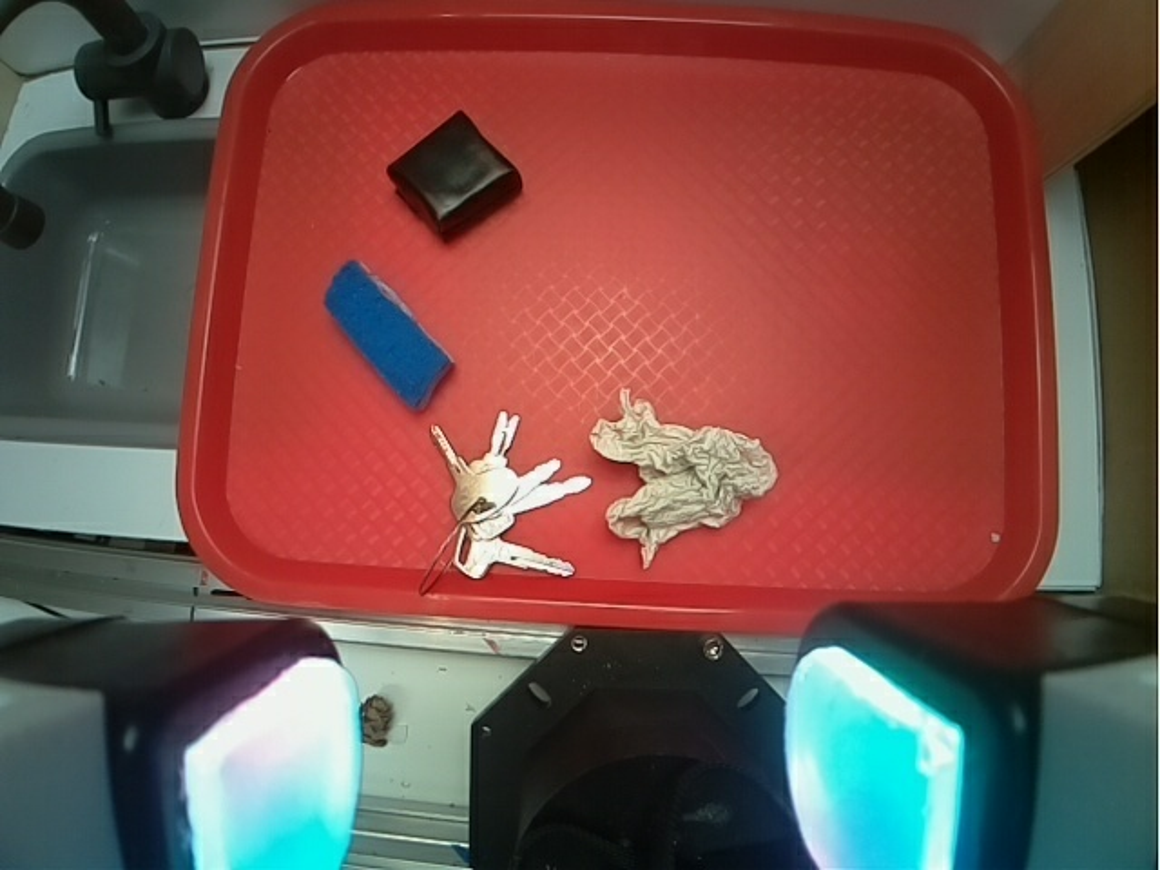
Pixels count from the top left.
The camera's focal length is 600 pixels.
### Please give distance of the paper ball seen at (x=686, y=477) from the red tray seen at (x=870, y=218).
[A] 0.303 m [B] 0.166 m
B

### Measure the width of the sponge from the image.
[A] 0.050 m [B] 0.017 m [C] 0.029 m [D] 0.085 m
C

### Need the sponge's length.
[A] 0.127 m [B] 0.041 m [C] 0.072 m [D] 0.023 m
C

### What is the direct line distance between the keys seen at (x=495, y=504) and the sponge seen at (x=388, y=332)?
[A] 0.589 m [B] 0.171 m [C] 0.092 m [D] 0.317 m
C

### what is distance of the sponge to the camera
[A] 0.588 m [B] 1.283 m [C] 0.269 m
C

